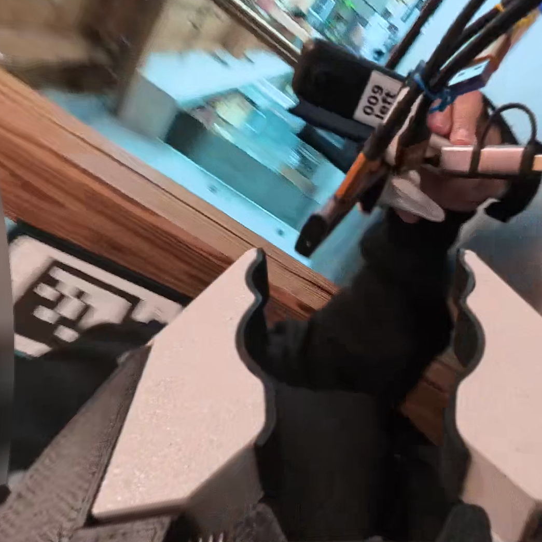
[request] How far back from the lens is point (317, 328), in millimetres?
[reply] Its depth is about 438mm.
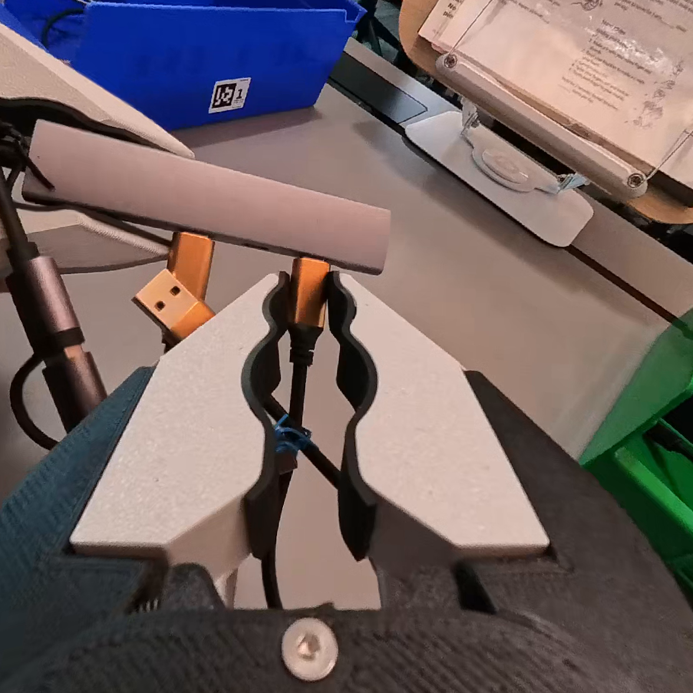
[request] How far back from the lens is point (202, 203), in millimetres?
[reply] Its depth is about 130mm.
